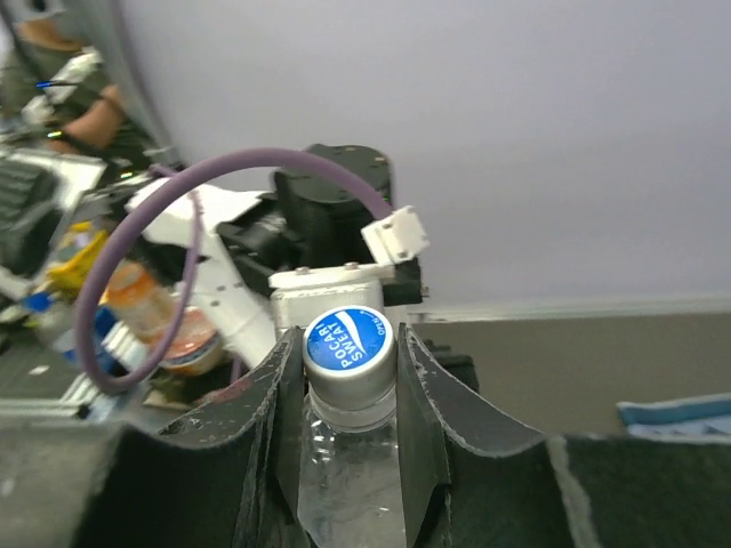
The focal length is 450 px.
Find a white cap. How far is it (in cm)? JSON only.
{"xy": [348, 339], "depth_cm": 12.9}
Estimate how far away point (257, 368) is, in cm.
10.5
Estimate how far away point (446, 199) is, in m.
0.712
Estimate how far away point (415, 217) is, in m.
0.176
